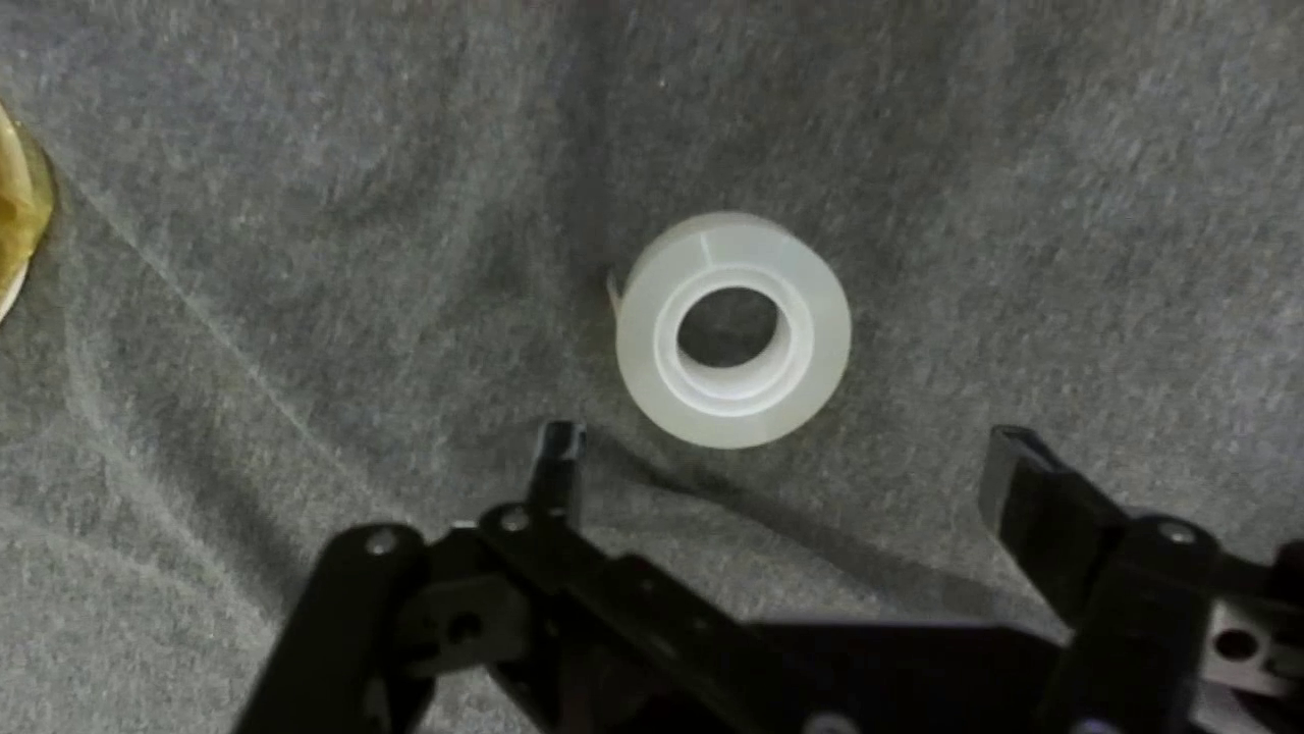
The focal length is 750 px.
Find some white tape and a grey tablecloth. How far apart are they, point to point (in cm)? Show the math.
White tape: pixel (739, 428), depth ≈ 18.5 cm
Grey tablecloth: pixel (1070, 255), depth ≈ 18.2 cm
Offset in the image plane ≈ 9.1 cm
Depth offset = 18.5 - 18.2 = 0.3 cm
Straight-line distance = √(offset in the image plane² + depth offset²) = √(9.1² + 0.3²) = 9.1 cm
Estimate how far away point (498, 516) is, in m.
0.115
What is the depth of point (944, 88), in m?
0.169
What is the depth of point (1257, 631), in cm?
11.1
